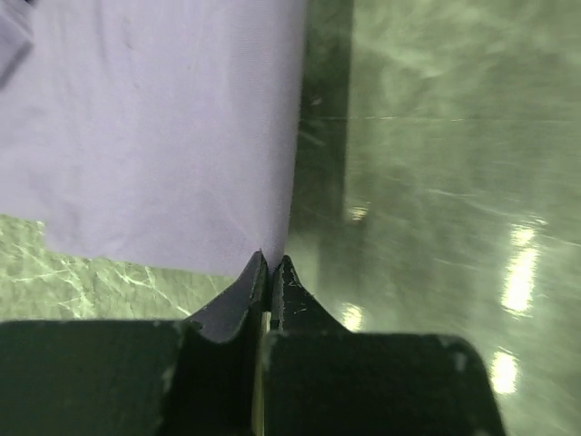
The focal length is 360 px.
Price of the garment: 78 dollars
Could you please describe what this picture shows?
A dark two-fingered gripper is at the edge of a piece of lavender fabric lying on a shiny green marbled surface.
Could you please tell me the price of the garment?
78 dollars
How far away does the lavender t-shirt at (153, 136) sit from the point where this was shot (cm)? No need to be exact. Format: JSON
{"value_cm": 22}
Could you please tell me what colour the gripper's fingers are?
The gripper's fingers are black.
